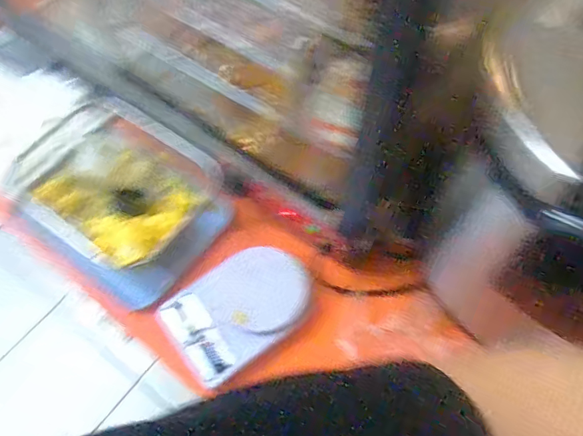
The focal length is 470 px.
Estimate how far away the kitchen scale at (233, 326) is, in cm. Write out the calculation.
Endpoints: (179, 352), (301, 264)
Real size ≈ 20.2 cm
Size in the image = sqrt((301 - 179)^2 + (352 - 264)^2) = 150 px
Depth = focal length * real size / size in the image = 470 * 20.2 / 150 = 63.3 cm
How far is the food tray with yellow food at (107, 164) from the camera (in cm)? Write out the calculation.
Endpoints: (45, 132), (182, 231)
Real size ≈ 24.2 cm
Size in the image = sqrt((182 - 45)^2 + (231 - 132)^2) = 169 px
Depth = focal length * real size / size in the image = 470 * 24.2 / 169 = 67.3 cm
